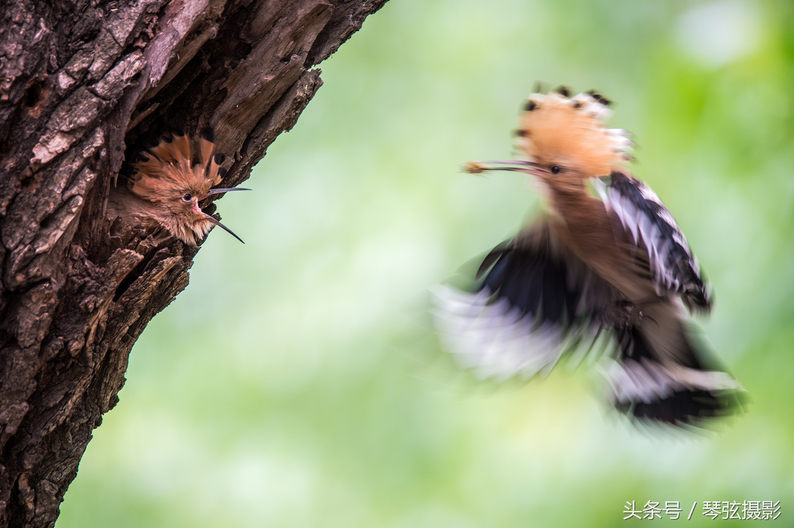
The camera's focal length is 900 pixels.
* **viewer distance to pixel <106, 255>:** 0.505 m
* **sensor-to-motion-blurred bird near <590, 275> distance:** 0.601 m
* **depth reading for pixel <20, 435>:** 0.494 m
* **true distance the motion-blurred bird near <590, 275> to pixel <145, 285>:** 0.287 m
